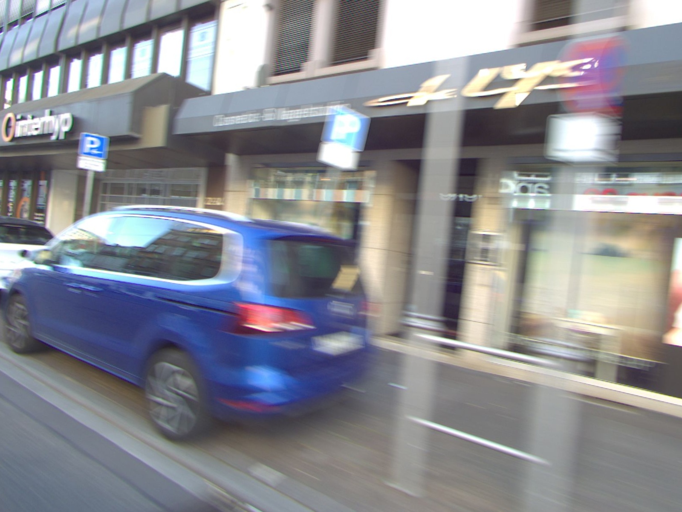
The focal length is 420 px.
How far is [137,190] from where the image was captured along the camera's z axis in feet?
46.3

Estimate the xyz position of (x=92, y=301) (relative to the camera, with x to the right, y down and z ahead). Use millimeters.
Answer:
(-2233, 399, 3886)

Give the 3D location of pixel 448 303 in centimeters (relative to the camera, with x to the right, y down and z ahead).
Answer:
(192, 82, 742)

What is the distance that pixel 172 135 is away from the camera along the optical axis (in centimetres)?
826

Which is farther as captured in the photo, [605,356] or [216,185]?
[216,185]

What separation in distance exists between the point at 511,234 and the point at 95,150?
7.95 meters

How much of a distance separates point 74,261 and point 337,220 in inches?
180

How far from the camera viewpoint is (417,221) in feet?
25.5

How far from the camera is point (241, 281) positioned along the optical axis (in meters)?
2.94

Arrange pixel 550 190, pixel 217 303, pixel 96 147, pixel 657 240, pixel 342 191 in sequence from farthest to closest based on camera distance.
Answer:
pixel 96 147 → pixel 342 191 → pixel 550 190 → pixel 657 240 → pixel 217 303

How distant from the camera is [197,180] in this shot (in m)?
12.1

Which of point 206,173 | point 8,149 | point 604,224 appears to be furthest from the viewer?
point 8,149

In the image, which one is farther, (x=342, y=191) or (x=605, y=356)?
(x=342, y=191)

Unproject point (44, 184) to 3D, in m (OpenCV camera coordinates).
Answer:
(-9.91, -2.28, 14.65)

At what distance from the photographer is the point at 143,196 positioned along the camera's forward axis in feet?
55.1

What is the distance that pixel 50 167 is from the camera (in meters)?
13.3

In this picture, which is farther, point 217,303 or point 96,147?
point 96,147

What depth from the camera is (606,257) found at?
5.51 metres

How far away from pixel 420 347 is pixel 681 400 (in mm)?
3268

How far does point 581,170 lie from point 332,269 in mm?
1911

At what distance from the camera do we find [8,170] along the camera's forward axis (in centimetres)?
1521

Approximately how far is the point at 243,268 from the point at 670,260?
5363 mm

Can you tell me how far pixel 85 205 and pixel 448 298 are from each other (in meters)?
13.3
